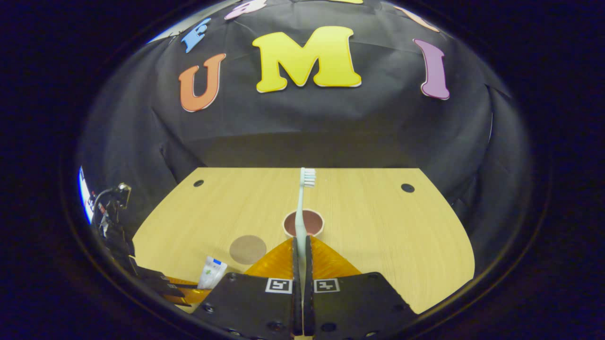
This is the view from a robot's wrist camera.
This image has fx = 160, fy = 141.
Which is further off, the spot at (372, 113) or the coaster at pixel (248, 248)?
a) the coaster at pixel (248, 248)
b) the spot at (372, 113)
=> b
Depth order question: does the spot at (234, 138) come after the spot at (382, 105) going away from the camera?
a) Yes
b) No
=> a
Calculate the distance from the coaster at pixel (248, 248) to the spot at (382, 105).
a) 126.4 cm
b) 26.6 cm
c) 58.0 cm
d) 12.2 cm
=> c
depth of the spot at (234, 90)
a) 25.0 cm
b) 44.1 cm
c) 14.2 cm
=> b
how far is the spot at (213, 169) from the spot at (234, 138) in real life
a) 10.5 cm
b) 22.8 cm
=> b
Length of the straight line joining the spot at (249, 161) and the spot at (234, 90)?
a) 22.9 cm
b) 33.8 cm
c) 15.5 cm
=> b
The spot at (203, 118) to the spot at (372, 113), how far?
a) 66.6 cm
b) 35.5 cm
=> a
